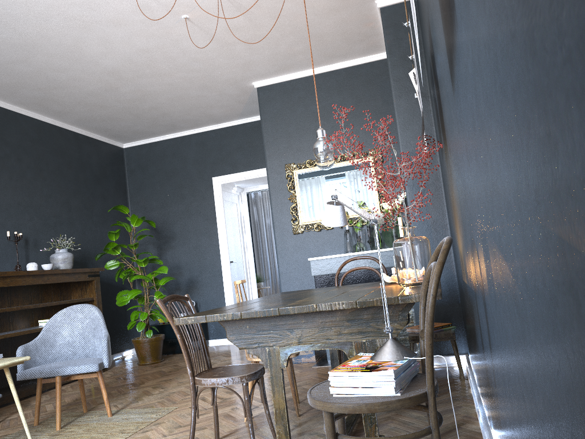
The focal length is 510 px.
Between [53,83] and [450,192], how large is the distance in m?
4.07

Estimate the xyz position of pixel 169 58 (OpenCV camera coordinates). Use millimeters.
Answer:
(-1159, -1603, 4792)

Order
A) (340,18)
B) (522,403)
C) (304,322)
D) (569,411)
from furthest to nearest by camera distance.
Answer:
(340,18) → (304,322) → (522,403) → (569,411)

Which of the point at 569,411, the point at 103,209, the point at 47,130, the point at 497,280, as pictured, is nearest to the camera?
the point at 569,411

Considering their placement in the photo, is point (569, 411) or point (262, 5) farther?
point (262, 5)

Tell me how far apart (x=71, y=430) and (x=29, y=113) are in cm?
384

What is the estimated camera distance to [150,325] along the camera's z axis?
662 cm

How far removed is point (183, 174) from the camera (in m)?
7.14

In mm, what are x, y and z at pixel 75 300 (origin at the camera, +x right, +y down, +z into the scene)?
(-2334, 783, 5454)

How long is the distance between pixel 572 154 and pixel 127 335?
279 inches

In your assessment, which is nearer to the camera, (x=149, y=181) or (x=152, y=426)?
(x=152, y=426)

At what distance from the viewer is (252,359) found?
3067 millimetres

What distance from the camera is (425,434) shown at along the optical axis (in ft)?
5.04

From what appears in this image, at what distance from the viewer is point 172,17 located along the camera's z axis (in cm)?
407

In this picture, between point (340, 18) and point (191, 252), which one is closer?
point (340, 18)

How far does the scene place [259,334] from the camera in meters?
2.26

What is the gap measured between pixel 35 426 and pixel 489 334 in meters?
3.28

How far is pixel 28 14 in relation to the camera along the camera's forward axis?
379 centimetres

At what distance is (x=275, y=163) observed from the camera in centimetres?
556

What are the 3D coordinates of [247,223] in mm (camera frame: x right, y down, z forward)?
(-692, -59, 7821)

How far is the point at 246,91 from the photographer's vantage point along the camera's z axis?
19.3 feet

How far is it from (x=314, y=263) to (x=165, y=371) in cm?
195

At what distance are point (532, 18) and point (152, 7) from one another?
392 cm
